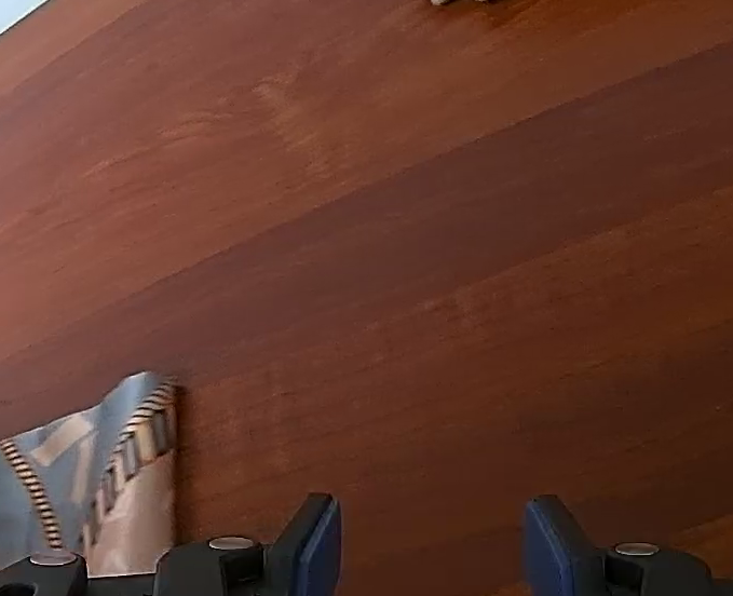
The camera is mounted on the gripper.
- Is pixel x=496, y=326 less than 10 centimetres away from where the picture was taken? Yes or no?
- No.
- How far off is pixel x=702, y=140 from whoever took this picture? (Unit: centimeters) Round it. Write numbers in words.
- Twenty-six centimetres.
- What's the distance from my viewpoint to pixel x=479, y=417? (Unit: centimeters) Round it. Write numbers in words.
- Twenty-five centimetres.
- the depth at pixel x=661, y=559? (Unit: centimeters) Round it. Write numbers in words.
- Nine centimetres.
